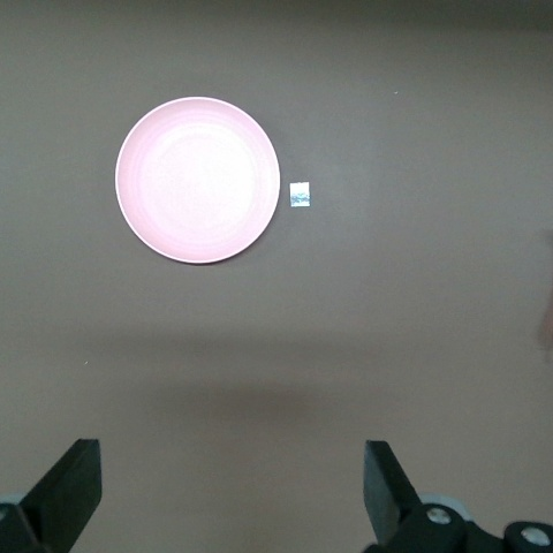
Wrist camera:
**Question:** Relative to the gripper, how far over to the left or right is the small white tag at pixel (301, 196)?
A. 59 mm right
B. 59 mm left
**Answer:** A

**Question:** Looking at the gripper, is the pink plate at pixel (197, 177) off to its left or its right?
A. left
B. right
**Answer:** A

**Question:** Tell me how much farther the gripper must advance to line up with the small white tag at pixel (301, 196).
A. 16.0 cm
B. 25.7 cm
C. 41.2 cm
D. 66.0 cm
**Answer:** C

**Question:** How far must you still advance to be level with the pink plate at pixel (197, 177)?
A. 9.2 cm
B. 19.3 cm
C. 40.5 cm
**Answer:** C

